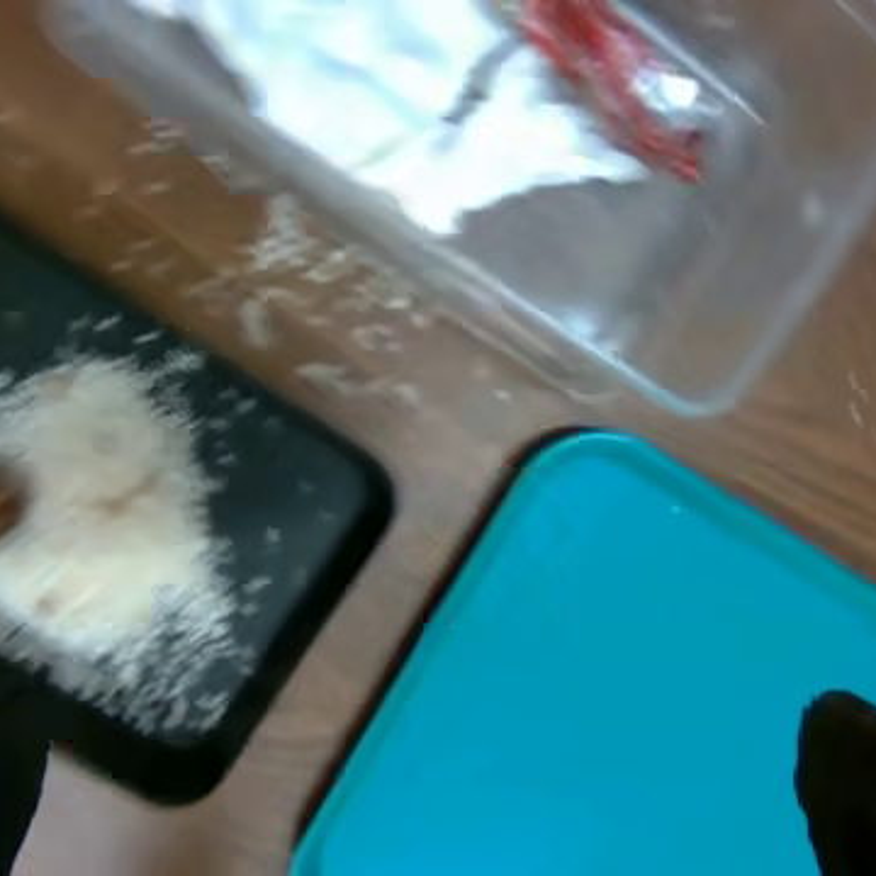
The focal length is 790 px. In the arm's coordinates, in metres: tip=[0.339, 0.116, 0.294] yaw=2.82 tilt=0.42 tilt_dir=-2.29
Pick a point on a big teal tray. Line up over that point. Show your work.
Big teal tray: at (577, 750)
Where the gripper would land: (323, 468)
Error right in the picture ≈ 0.132 m
Error up in the picture ≈ -0.150 m
Picture right, in the arm's axes = (cos(yaw), sin(yaw)) = (cos(2.82), sin(2.82)) = (-0.949, 0.316)
Picture up, in the arm's axes = (-sin(yaw), cos(yaw)) = (-0.316, -0.949)
Move = error right * picture right + error up * picture up = 0.132 * (-0.949, 0.316) + (-0.150) * (-0.316, -0.949) = (-0.078, 0.184) m
Target = tip + move = (0.339, 0.116) + (-0.078, 0.184) = (0.261, 0.300) m
Distance to move = sqrt((-0.078)^2 + 0.184^2) = 0.200 m
Lined up already (within 0.02 m)? 0.200 >= 0.02, so no
